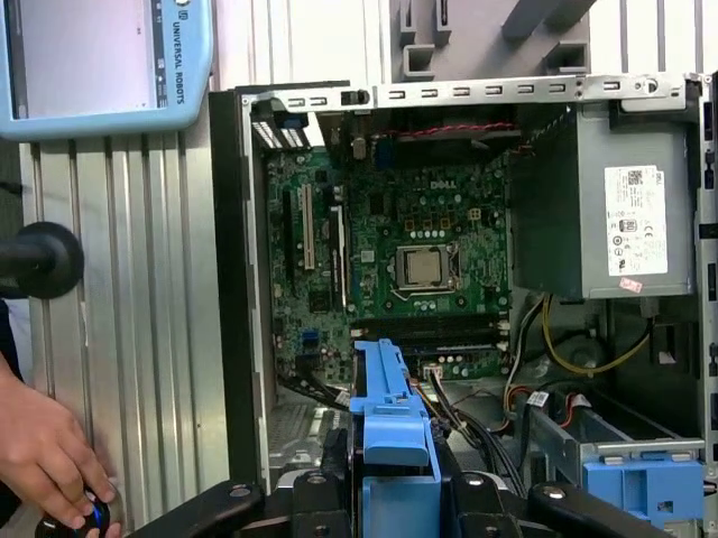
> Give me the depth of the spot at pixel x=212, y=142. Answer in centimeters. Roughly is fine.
30 cm
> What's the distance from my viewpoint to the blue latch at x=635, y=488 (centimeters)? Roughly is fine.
31 cm
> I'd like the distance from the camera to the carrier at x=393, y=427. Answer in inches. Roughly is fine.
5 in
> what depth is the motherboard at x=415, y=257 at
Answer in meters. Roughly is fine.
0.45 m
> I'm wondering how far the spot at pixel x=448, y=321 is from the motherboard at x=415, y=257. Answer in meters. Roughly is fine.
0.07 m
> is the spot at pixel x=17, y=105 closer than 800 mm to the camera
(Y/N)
Y
